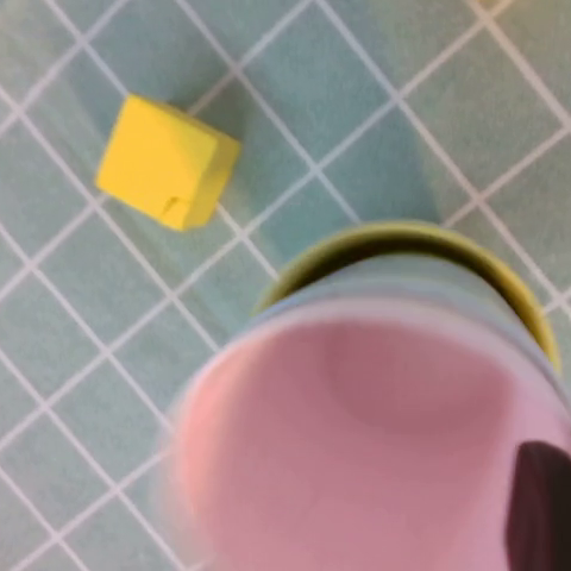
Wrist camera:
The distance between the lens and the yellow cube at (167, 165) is 27.2 centimetres.
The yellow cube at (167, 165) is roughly 4.9 centimetres across.
